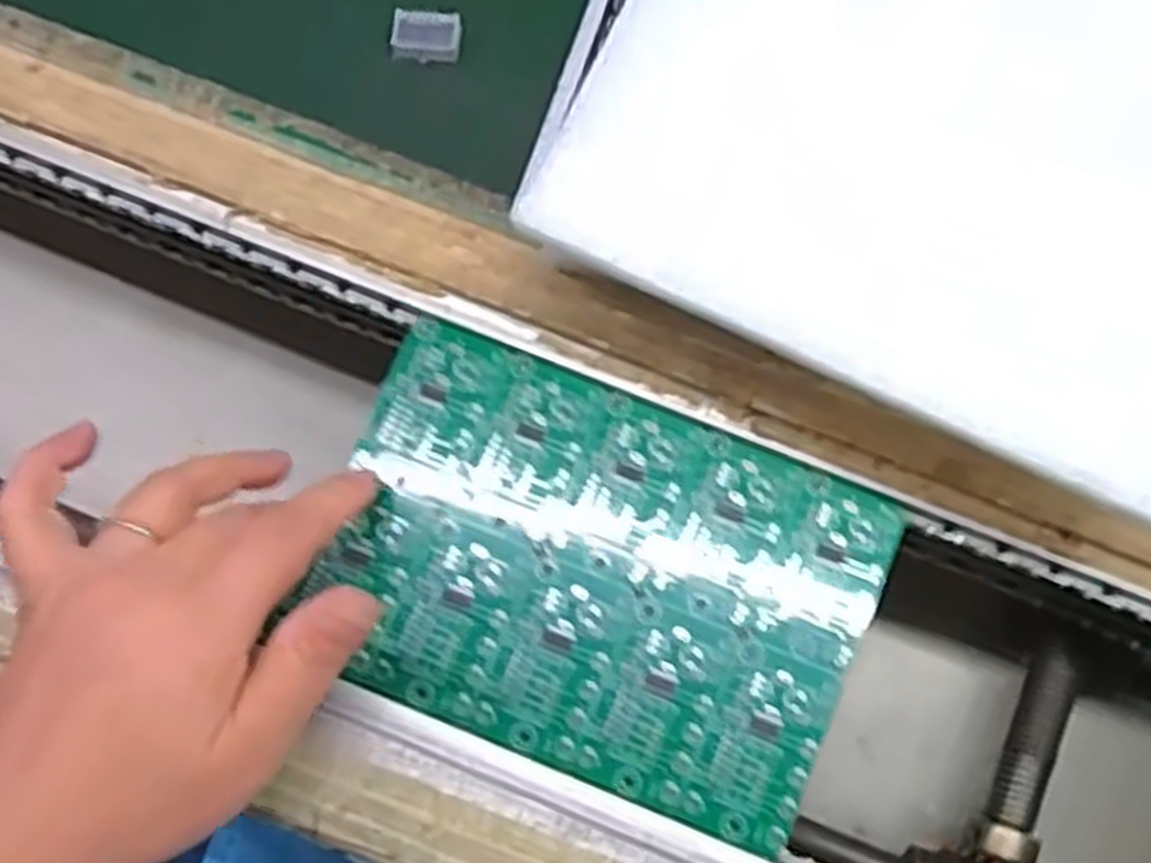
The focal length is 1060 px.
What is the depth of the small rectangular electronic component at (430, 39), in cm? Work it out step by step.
Edges: (389, 37), (462, 37)
Actual size ≈ 2.6 cm
Size in pixels = 462 − 389 = 73 px
Depth = focal length × actual size / size in pixels = 1060 × 2.6 / 73 = 37.8 cm
